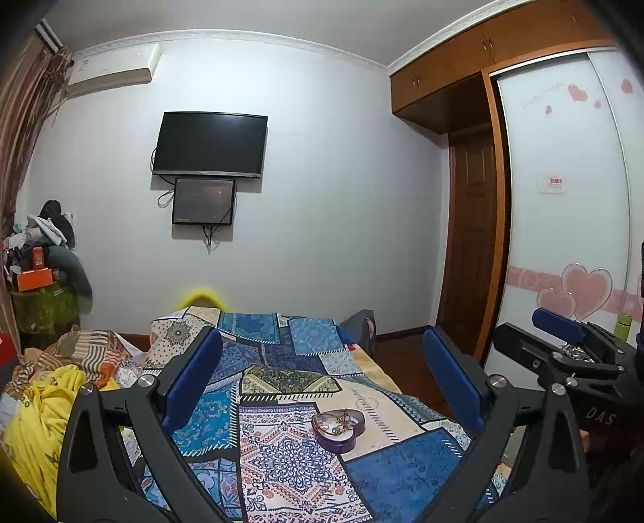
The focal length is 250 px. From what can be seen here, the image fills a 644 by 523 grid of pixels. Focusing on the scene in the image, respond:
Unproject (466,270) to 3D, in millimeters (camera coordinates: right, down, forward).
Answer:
(1269, 96, 1923)

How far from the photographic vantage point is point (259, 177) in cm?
150.8

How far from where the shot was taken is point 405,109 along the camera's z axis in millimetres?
1743

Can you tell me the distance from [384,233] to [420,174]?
69.0 cm

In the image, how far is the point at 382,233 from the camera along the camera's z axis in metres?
1.96

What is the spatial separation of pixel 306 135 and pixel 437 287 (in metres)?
1.82

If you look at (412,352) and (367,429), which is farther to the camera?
(412,352)

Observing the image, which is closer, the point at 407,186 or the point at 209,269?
the point at 209,269

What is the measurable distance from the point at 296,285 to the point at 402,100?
1.76 m

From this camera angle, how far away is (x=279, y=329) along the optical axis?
3.267ft

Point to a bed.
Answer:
(403, 475)

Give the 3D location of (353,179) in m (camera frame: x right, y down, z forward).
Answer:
(0.237, -0.610, 1.804)

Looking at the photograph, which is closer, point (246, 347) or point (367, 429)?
point (367, 429)

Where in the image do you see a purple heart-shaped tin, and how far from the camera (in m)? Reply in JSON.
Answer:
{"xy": [339, 429], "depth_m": 0.372}

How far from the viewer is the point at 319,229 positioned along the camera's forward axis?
1756mm

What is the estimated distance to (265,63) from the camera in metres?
1.42

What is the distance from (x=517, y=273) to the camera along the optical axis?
3.203 ft

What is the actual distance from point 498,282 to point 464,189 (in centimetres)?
123.7

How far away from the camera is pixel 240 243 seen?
156.3 centimetres
